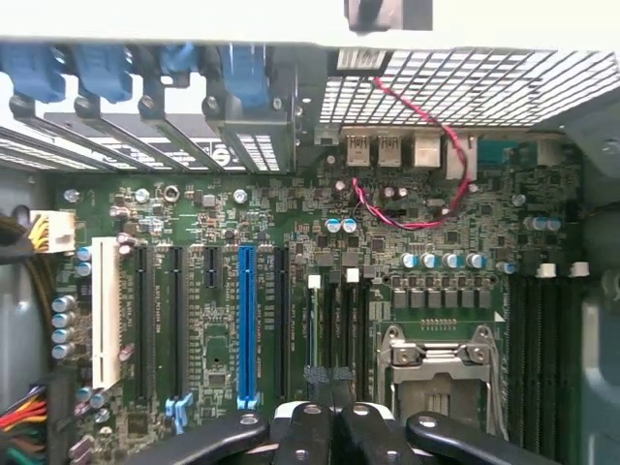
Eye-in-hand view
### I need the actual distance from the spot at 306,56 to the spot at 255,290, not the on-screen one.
14.4 cm

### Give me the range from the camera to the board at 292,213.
23.4 cm

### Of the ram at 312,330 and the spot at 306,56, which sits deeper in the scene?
the ram at 312,330

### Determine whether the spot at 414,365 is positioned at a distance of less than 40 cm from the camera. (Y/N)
Y

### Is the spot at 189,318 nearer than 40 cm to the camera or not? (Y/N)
Y

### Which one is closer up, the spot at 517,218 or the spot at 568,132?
the spot at 568,132

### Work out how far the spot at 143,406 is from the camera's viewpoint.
23.2 cm

